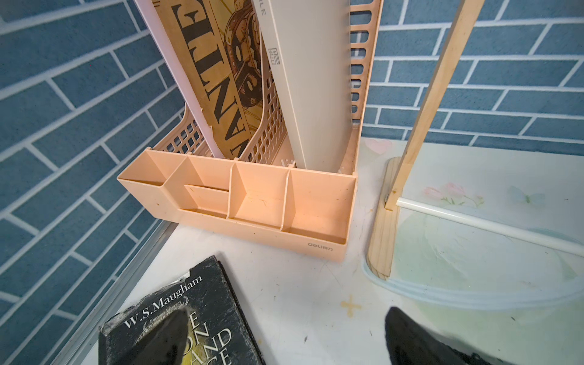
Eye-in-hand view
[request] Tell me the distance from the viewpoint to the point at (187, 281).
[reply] Roughly 27.3 centimeters
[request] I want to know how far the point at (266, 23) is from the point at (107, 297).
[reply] Roughly 41.3 centimeters
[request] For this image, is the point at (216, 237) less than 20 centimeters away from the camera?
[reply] No
